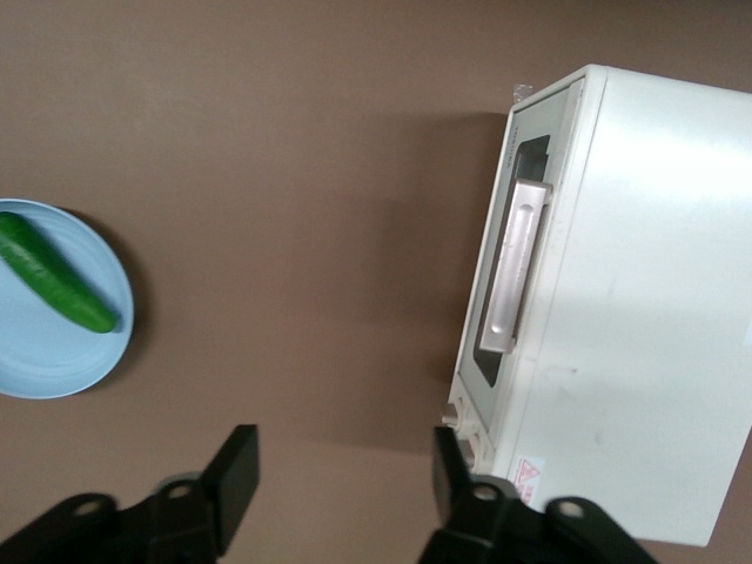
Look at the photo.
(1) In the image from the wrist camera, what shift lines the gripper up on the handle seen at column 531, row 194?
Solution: 0.119 m right and 0.095 m up to line up with the handle.
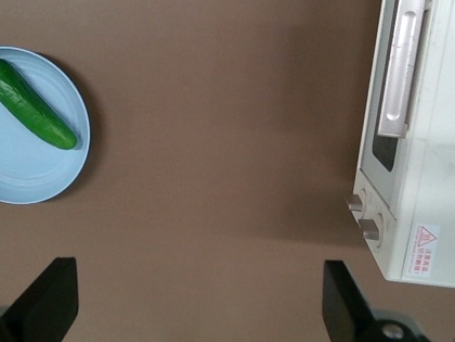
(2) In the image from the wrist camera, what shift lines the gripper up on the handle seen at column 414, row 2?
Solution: 0.169 m right and 0.126 m up to line up with the handle.
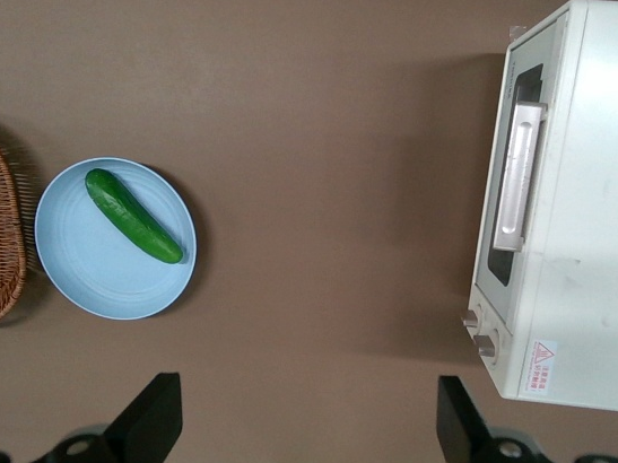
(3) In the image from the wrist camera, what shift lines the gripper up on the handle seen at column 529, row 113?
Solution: 0.169 m right and 0.122 m up to line up with the handle.
